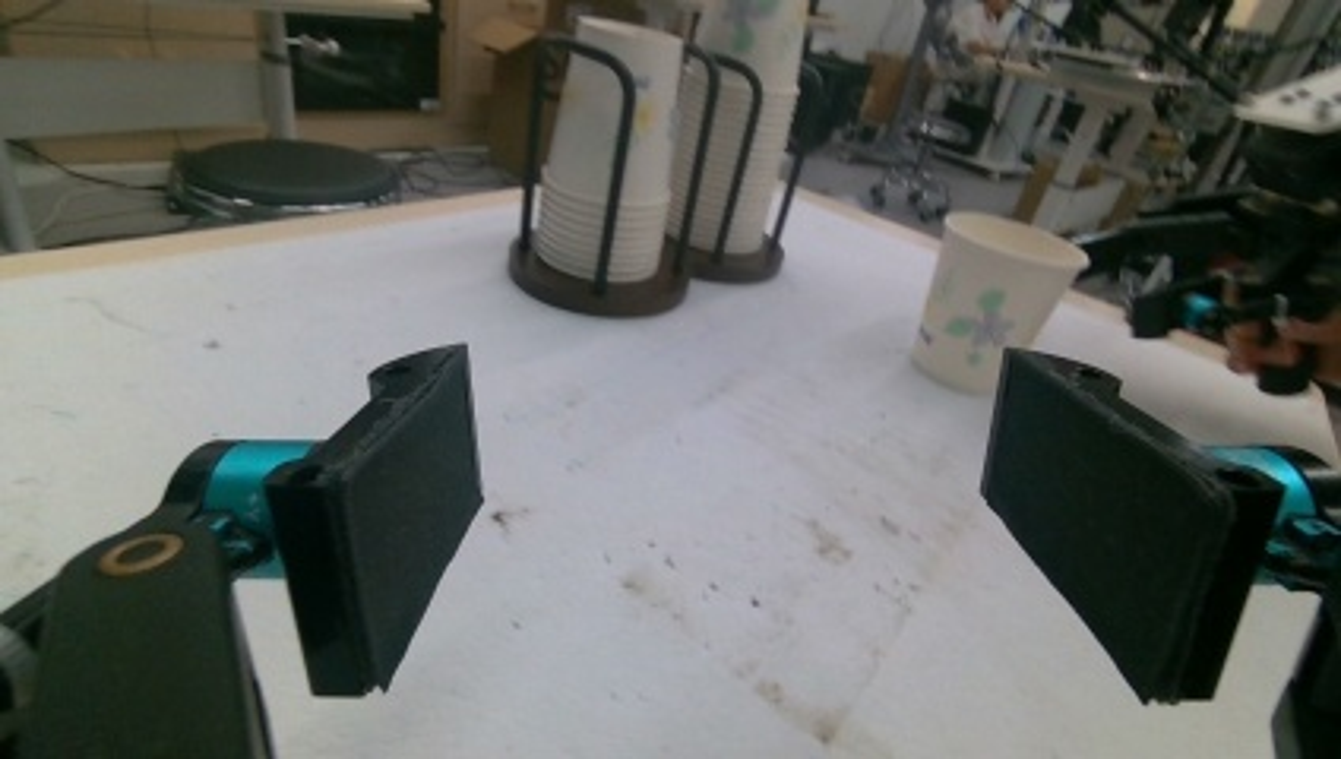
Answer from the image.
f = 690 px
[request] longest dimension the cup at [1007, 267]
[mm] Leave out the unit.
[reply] 99
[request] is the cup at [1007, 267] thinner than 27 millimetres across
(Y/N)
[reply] N
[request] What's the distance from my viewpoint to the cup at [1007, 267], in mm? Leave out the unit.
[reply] 331
